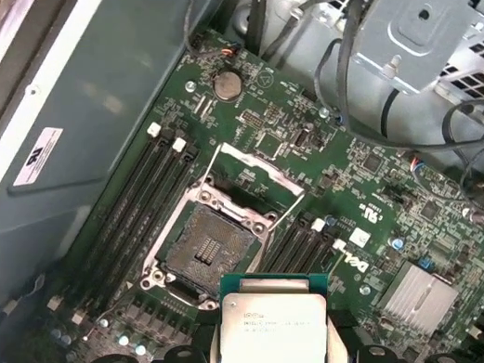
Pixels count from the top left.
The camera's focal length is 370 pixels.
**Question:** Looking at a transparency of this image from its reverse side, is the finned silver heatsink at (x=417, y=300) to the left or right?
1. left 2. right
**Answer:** 1

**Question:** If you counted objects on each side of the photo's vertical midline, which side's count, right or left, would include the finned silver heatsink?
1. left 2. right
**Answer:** 2

